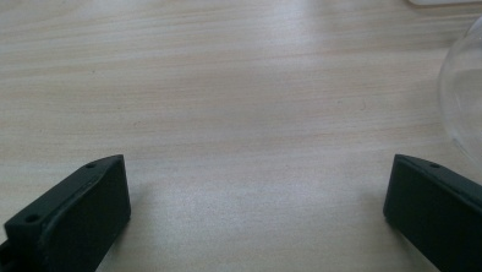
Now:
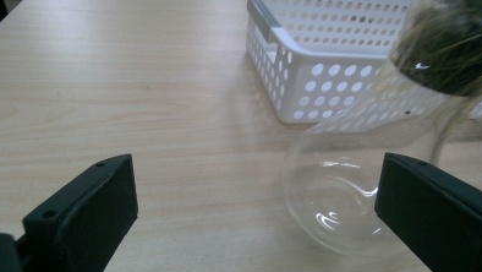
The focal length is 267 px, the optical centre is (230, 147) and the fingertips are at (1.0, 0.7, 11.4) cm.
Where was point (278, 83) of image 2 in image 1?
out of view
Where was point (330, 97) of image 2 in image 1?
out of view
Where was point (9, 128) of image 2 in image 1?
[11, 25]
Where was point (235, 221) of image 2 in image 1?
[354, 160]
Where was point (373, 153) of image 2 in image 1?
out of view
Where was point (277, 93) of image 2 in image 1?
out of view
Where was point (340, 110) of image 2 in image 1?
out of view
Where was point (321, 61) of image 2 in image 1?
out of view
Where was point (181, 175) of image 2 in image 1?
[259, 89]
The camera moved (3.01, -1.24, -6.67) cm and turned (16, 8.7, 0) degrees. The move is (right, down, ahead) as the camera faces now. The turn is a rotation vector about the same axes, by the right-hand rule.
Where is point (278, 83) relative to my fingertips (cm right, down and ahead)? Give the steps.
In image 1: out of view, so can't triangulate
Estimated depth ≈ 23.8 cm
Right of the camera = (x − centre x) × depth / focal length = (278 − 230) × 23.8 / 267 = 4.3 cm
Down from the camera = (y − centre y) × depth / focal length = (83 − 147) × 23.8 / 267 = -5.7 cm
Offset = (right, down, depth) − fingertips = (4.3, -5.7, 23.8) − (1.0, 0.7, 11.4) = (3.3, -6.4, 12.4) cm
Between the fingers? no
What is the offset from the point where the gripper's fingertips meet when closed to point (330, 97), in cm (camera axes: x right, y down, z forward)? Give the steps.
In image 1: out of view, so can't triangulate
Estimated depth ≈ 22.4 cm
Right of the camera = (x − centre x) × depth / focal length = (330 − 230) × 22.4 / 267 = 8.4 cm
Down from the camera = (y − centre y) × depth / focal length = (97 − 147) × 22.4 / 267 = -4.2 cm
Offset = (right, down, depth) − fingertips = (8.4, -4.2, 22.4) − (1.0, 0.7, 11.4) = (7.4, -4.9, 11.0) cm
Between the fingers? no
